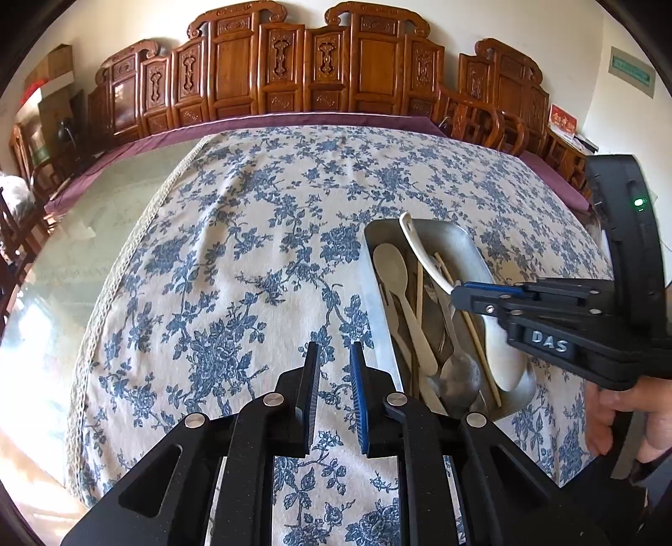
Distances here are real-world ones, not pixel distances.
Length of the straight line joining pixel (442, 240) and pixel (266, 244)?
Approximately 21.2 centimeters.
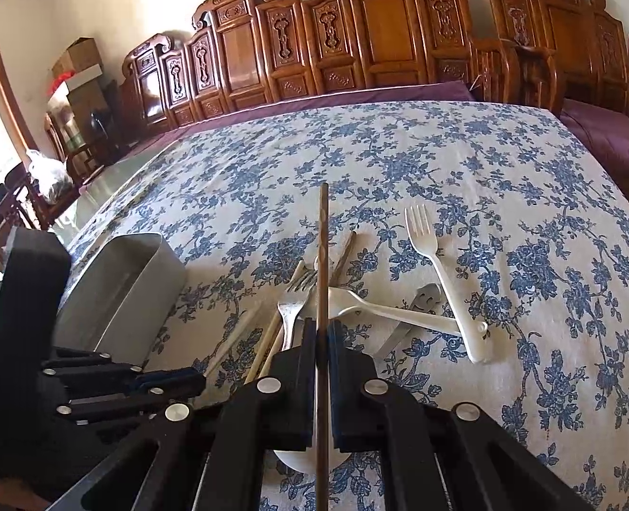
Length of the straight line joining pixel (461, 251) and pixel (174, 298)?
Approximately 27.9 centimeters.
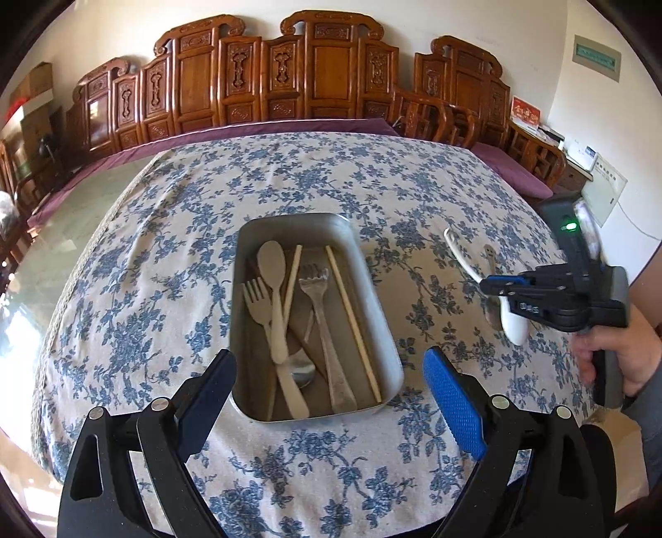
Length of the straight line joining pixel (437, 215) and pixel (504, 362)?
Approximately 26.3 centimeters.
